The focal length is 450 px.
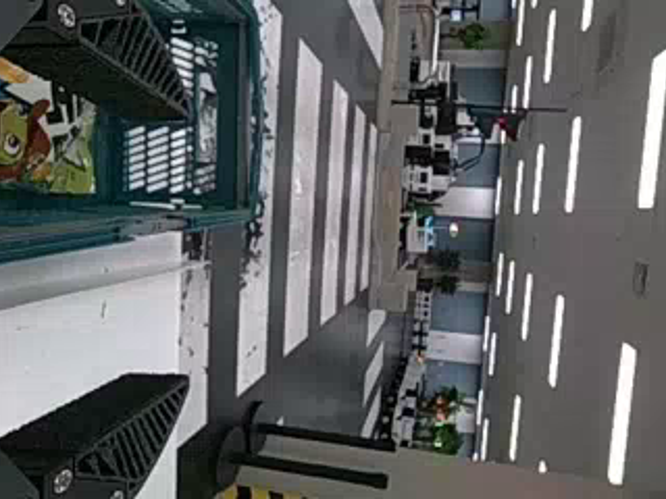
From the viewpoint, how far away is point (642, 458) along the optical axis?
3.303m

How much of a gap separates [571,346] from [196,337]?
482.5 centimetres

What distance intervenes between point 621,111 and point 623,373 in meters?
2.542

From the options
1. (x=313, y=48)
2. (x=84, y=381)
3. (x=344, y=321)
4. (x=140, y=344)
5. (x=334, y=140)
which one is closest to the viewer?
(x=84, y=381)

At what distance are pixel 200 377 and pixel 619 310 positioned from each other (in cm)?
371.3

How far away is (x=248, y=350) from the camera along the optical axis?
8.783 ft

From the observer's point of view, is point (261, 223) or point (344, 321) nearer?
point (261, 223)

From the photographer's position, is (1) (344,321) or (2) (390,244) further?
(2) (390,244)

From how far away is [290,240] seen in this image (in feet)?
10.567

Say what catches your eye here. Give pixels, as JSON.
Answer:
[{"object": "crate", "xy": [250, 115]}]

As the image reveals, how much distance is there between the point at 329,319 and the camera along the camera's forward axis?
453.6 cm

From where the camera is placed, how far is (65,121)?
1.203 ft

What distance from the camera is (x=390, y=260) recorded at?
736.2 cm

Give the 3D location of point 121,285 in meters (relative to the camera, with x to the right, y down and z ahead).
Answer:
(-0.235, 0.041, 0.518)

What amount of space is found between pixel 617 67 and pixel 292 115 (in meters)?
3.700

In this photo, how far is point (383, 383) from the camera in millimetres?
9446

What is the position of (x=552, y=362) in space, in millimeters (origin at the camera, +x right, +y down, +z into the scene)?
(3020, 1561, 6025)

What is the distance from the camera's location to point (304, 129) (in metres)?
3.322
